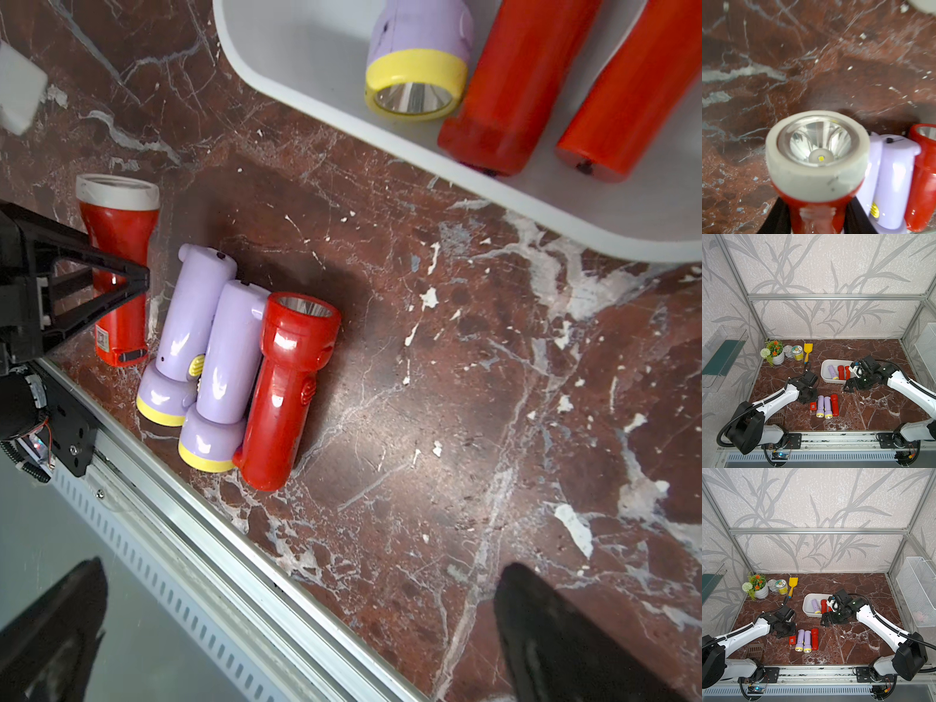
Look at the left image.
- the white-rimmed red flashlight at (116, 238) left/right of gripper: Left
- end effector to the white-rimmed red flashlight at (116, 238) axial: 0.189 metres
